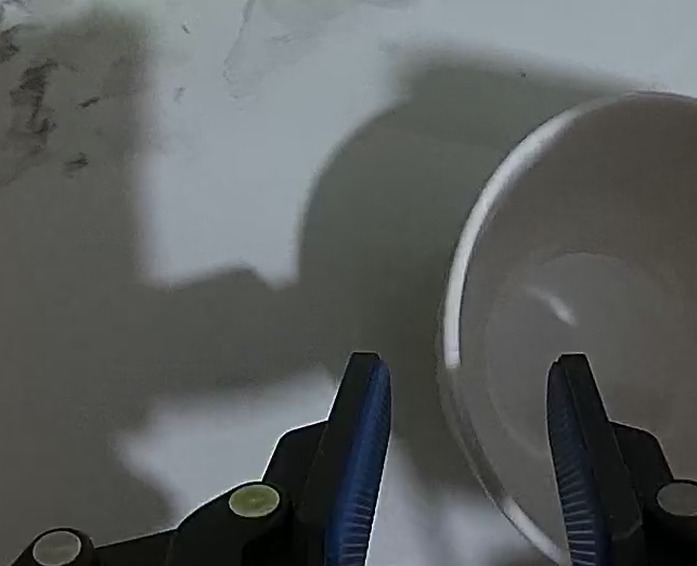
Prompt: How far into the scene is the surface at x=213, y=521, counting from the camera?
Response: 81 millimeters

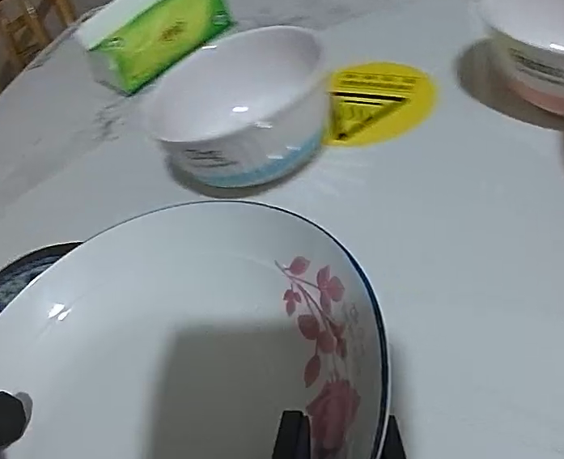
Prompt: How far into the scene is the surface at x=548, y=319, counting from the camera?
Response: 192 millimeters

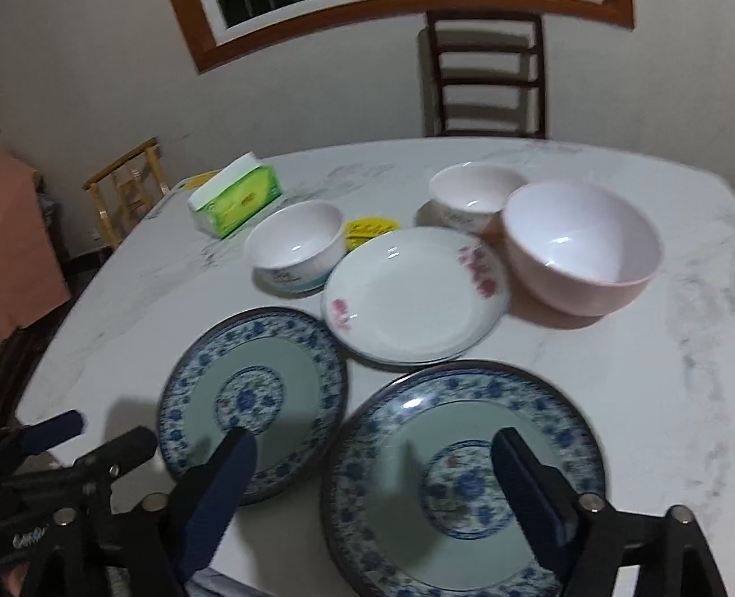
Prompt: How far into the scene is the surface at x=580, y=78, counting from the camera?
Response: 839 millimeters

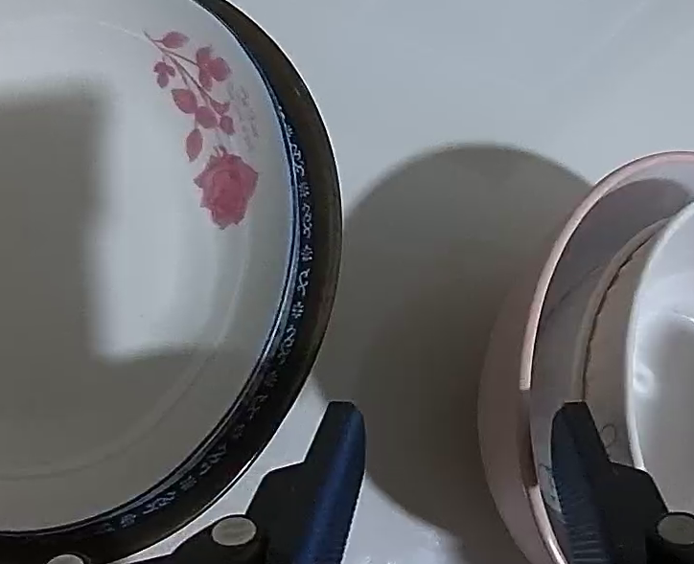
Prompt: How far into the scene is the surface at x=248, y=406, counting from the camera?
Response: 156 millimeters

